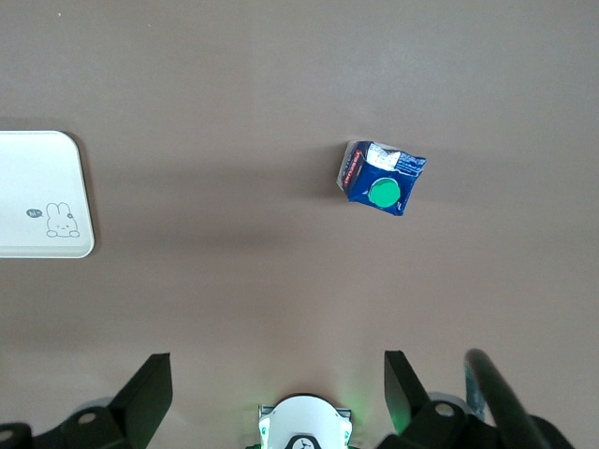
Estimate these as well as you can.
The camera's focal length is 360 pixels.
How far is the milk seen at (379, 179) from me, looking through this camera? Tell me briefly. The range from the camera to the milk seen at (379, 179) is 0.389 metres.
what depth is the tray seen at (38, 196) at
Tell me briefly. Along the camera's viewing axis, the tray seen at (38, 196) is 0.614 metres out.
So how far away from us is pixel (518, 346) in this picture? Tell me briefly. From the viewpoint of this photo, pixel (518, 346) is 0.671 metres away.
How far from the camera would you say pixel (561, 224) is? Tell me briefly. Pixel (561, 224) lies at roughly 0.600 metres from the camera.
